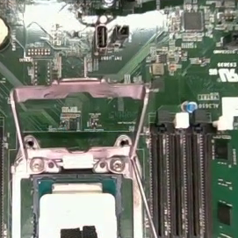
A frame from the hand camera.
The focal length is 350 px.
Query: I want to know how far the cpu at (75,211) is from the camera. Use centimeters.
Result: 19.7 cm
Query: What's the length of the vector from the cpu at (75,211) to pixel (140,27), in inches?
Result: 4.5 in
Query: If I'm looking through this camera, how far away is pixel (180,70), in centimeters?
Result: 21.9 cm
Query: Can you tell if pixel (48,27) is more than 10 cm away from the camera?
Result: yes
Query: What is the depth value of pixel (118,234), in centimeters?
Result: 20.4 cm
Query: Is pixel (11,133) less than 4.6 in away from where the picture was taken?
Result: no
